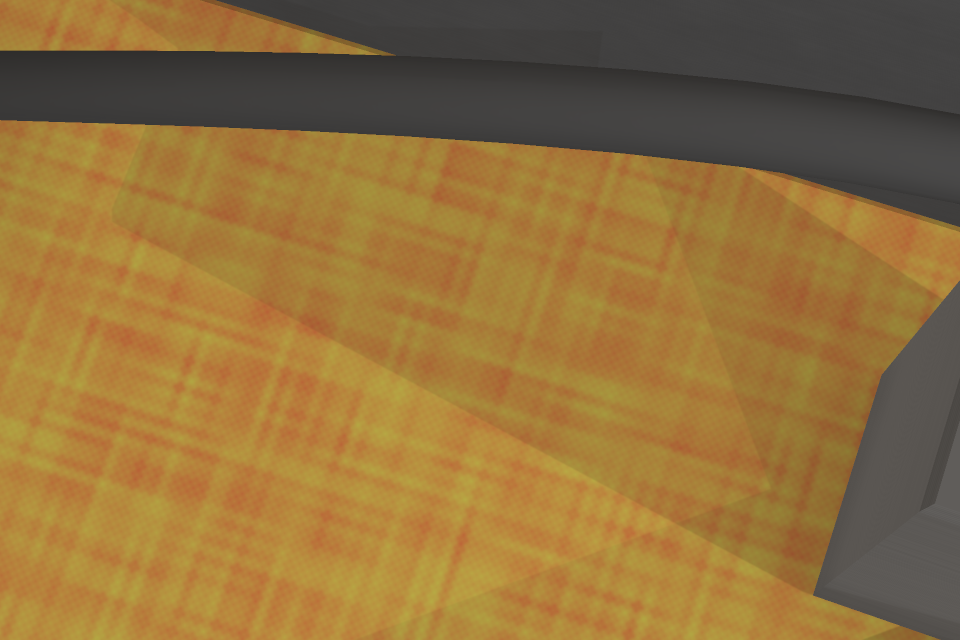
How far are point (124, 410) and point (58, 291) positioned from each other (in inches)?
1.41

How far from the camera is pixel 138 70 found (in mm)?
380

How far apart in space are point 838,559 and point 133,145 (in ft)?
0.683

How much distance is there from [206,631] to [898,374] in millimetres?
178

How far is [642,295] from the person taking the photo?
1.726ft

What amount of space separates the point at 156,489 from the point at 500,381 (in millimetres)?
90

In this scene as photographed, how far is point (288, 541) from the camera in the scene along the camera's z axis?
511 millimetres

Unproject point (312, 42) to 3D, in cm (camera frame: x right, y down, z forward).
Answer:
(-4.4, -7.3, 54.3)

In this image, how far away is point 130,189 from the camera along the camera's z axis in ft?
1.751

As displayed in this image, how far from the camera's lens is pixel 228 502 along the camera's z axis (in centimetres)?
51.3

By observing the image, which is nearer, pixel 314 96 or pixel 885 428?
pixel 314 96

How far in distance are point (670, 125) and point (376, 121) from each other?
0.054 metres

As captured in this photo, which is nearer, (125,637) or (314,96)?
(314,96)

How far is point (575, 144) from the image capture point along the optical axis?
1.119ft

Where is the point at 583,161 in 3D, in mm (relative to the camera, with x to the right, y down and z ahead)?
(27, -41, 535)

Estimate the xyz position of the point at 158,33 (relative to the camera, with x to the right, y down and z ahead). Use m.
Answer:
(-0.085, -0.075, 0.544)

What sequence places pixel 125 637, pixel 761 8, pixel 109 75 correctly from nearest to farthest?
pixel 109 75
pixel 125 637
pixel 761 8

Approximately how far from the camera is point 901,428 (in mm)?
445

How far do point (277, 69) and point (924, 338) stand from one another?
0.561 feet

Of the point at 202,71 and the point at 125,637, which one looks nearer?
the point at 202,71

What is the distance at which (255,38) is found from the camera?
1.784ft

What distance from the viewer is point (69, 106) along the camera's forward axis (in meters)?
0.392

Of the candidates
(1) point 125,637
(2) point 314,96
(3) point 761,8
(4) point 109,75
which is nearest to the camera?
(2) point 314,96
